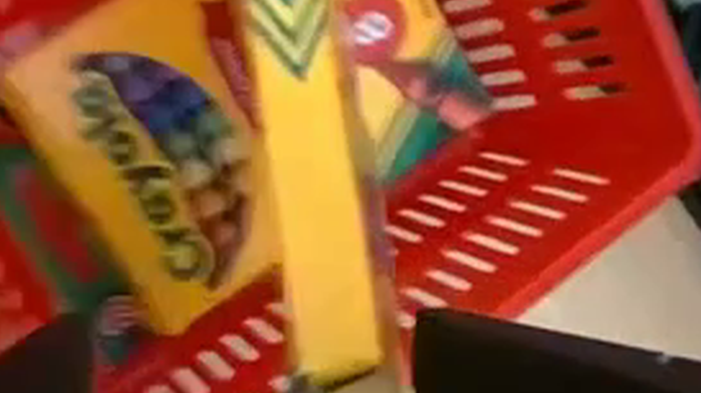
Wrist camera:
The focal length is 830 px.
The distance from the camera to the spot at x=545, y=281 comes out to 17 cm.
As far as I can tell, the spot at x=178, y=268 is 18 cm from the camera.
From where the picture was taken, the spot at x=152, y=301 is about 18 cm away.
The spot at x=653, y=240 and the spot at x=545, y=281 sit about 11 cm from each other.
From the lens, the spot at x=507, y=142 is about 21 cm away.
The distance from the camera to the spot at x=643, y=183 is 19 cm.
